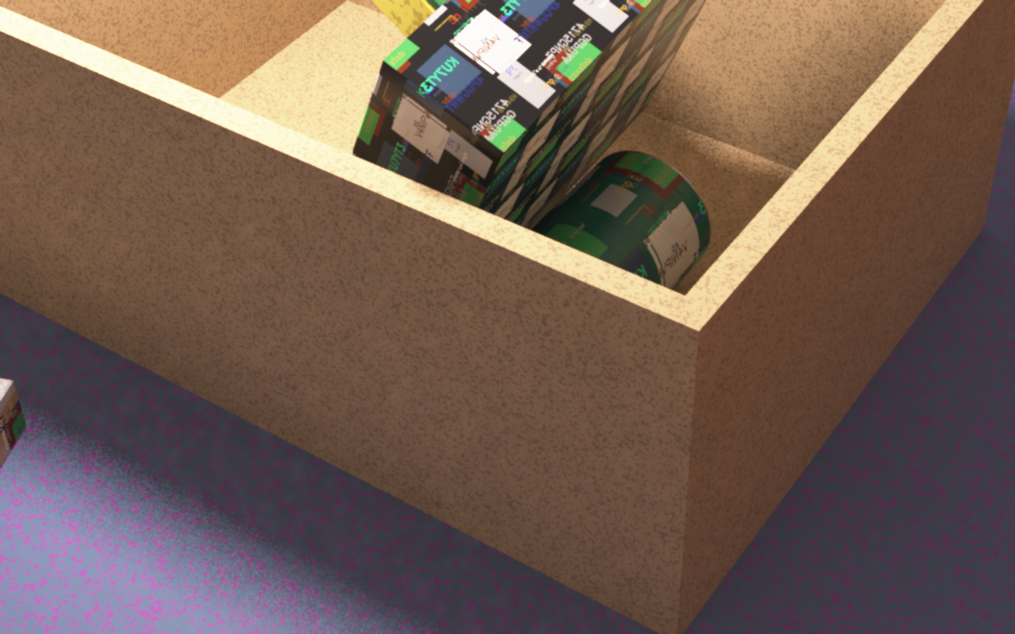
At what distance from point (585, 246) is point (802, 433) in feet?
0.40

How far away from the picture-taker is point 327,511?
2.519ft

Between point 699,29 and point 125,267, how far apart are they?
0.31 m

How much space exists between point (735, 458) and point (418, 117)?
0.579ft

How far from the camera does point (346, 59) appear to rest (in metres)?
1.00

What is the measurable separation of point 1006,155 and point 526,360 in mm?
384

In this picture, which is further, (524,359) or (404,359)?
(404,359)

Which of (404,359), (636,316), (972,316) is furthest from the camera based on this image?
(972,316)

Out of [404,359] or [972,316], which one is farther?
[972,316]

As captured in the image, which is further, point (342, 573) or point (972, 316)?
point (972, 316)

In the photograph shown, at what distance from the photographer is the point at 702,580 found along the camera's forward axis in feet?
2.34

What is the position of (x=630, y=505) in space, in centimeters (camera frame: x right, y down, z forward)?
(4.6, 7.1, 67.8)

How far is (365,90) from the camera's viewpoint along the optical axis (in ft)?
3.22

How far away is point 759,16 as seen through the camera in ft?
2.89

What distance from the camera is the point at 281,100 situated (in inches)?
38.49

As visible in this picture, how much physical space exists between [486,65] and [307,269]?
11.4 centimetres

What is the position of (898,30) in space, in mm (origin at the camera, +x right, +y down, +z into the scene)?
(181, -133, 838)

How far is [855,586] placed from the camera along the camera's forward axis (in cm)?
73.3

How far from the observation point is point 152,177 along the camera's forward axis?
0.73 m

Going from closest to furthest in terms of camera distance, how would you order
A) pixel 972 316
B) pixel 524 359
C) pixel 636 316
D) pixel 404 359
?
pixel 636 316, pixel 524 359, pixel 404 359, pixel 972 316

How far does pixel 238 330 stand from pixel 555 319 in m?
0.18

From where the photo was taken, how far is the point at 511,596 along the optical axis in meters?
0.73

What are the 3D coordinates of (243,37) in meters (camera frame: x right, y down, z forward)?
(-0.142, -0.151, 0.978)
